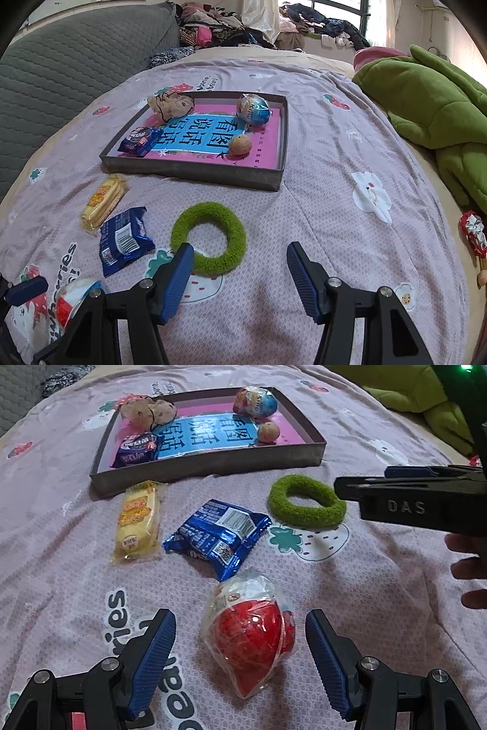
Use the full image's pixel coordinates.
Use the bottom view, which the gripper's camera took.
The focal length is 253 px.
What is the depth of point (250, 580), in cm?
14.3
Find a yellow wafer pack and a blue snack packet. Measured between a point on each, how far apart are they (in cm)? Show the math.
Yellow wafer pack: at (136, 522), depth ≈ 21.4 cm
Blue snack packet: at (218, 536), depth ≈ 19.8 cm
Gap across the image ≈ 7.9 cm
Depth gap = 21.4 - 19.8 = 1.6 cm
Straight-line distance = sqrt(gap across the image^2 + depth gap^2) = sqrt(7.9^2 + 1.6^2) = 8.1 cm
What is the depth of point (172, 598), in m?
0.186
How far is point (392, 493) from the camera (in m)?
0.111
